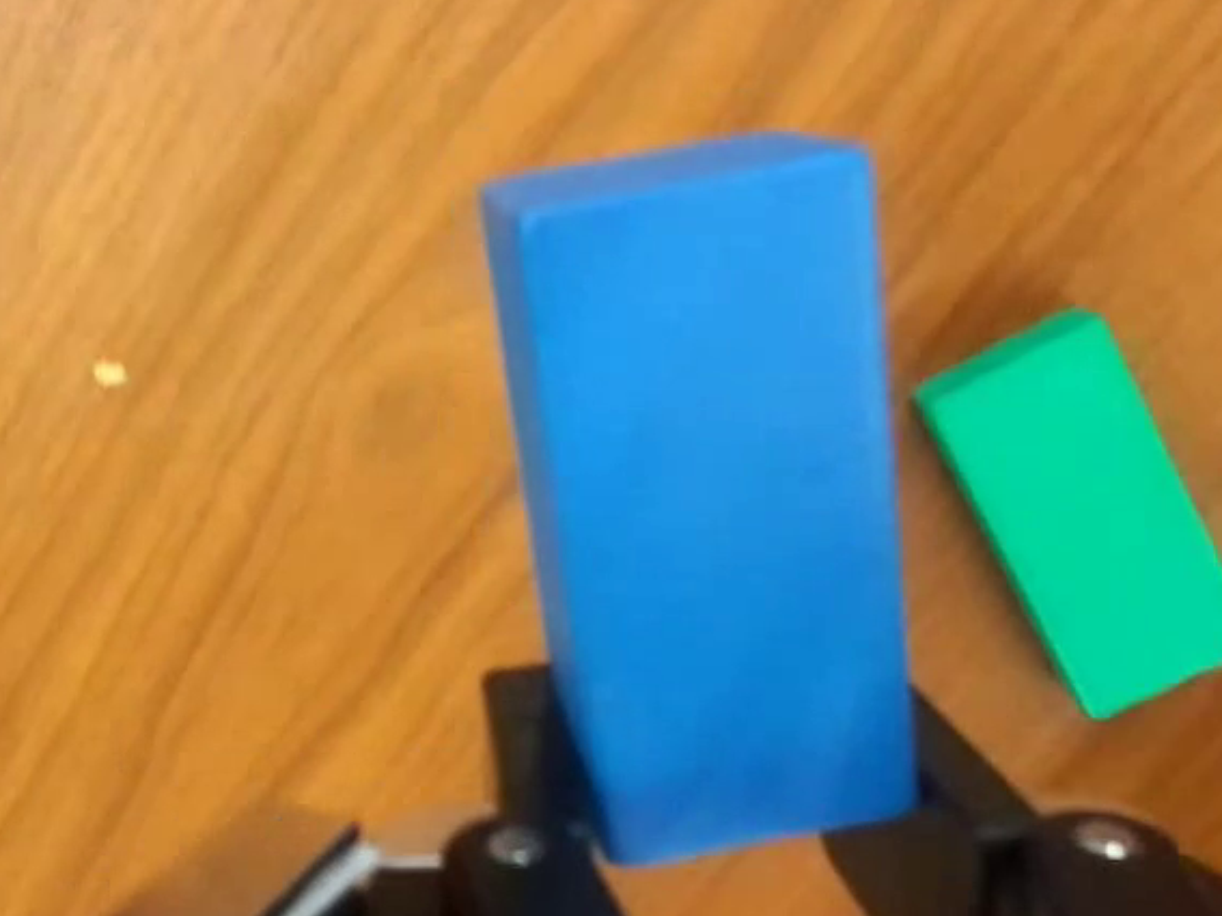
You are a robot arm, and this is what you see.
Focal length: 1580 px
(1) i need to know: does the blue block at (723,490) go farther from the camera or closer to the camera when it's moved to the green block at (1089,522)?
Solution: farther
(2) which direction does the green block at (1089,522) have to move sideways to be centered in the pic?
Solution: left
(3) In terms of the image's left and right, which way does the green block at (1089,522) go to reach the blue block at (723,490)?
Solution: left
